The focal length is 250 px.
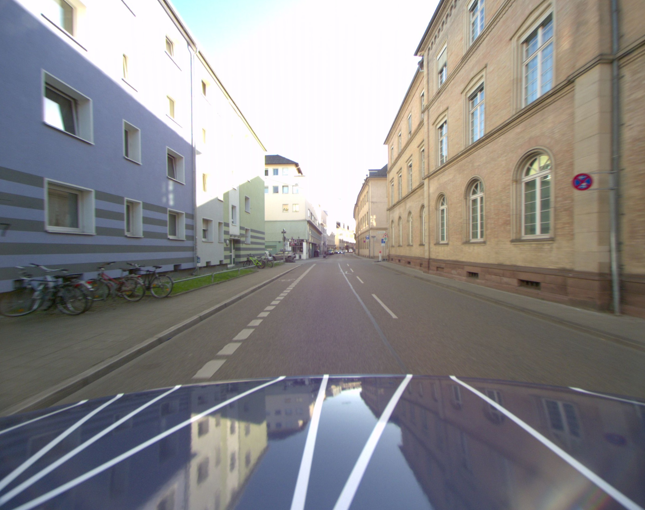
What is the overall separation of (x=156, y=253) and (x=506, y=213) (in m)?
13.6

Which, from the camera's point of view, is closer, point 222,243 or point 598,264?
point 598,264

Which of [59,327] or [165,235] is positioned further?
[165,235]

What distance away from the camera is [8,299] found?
5.29 m

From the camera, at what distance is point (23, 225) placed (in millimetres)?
5979

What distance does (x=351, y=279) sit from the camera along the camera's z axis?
13.4 m

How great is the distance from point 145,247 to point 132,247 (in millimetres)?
623

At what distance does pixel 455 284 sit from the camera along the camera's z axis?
11.3m

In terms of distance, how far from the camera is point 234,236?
18.3m

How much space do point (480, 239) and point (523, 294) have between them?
326 cm

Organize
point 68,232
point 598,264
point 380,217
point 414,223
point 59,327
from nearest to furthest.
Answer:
point 59,327
point 598,264
point 68,232
point 414,223
point 380,217

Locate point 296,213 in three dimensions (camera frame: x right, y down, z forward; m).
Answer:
(-4.22, -6.76, 40.06)

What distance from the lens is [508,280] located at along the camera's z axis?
846cm

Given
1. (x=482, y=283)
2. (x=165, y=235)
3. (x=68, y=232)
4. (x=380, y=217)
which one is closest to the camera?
(x=68, y=232)

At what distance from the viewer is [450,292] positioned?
10.0 metres

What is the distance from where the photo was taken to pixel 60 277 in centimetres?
671

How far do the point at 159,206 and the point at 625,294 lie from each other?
14.9 metres

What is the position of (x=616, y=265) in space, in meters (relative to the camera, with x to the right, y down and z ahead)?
(6.48, 0.23, 5.32)

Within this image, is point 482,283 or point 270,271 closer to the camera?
point 482,283

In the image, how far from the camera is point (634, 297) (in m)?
5.26

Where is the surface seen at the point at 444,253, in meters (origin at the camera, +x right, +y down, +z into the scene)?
(6.54, -0.06, 13.13)

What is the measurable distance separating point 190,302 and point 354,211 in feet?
227

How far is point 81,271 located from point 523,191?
14.0 m
